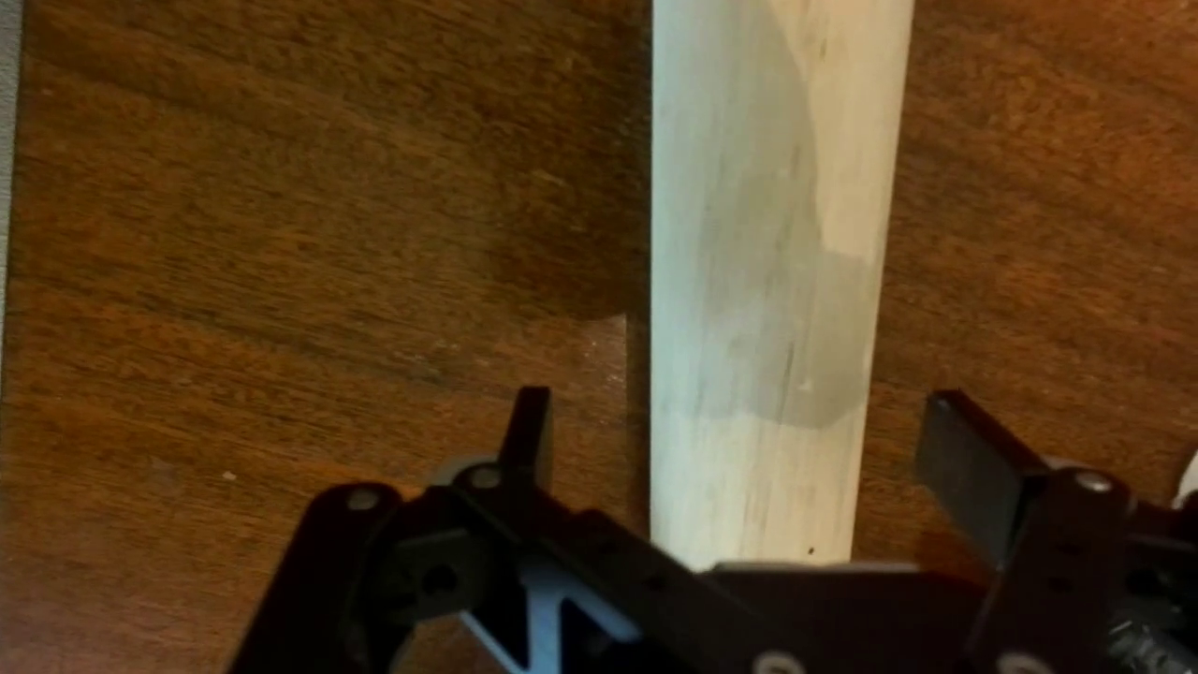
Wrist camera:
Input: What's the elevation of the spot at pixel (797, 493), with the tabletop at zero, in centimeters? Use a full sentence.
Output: Relative to the tabletop, the height of the spot at pixel (797, 493) is 5.1 centimeters.
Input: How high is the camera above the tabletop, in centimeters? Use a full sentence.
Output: The camera is 20.3 centimeters above the tabletop.
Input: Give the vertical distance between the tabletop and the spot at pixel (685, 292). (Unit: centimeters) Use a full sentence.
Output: Relative to the tabletop, the height of the spot at pixel (685, 292) is 4.2 centimeters.
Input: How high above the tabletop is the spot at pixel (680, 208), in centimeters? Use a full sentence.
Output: Measured up from the tabletop, the spot at pixel (680, 208) is at 4.0 centimeters.
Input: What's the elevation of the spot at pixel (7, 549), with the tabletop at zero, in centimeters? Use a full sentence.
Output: Measured up from the tabletop, the spot at pixel (7, 549) is at 0.0 centimeters.
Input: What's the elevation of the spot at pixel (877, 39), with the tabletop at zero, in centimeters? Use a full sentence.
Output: Measured up from the tabletop, the spot at pixel (877, 39) is at 4.5 centimeters.
